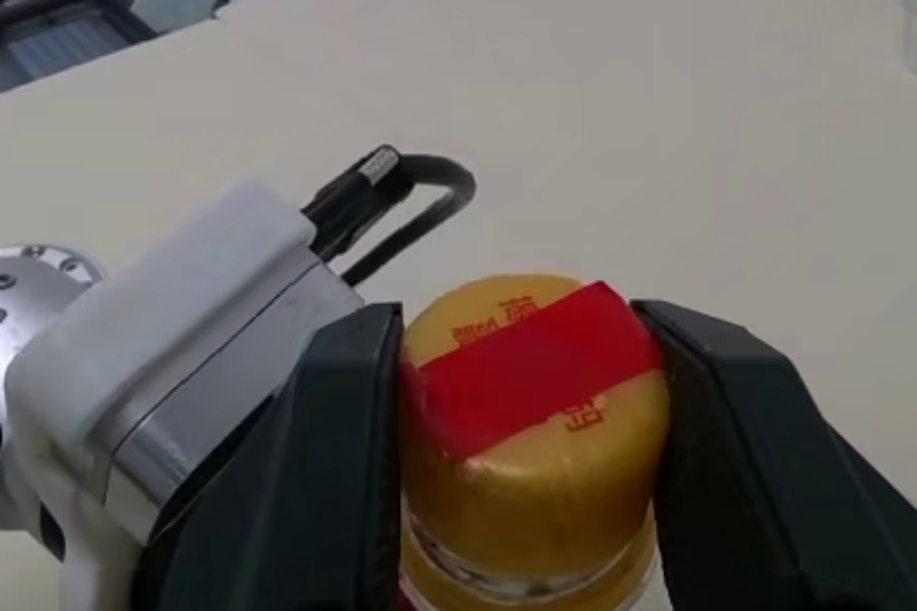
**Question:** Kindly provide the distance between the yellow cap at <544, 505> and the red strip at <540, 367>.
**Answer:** approx. 1.3 centimetres

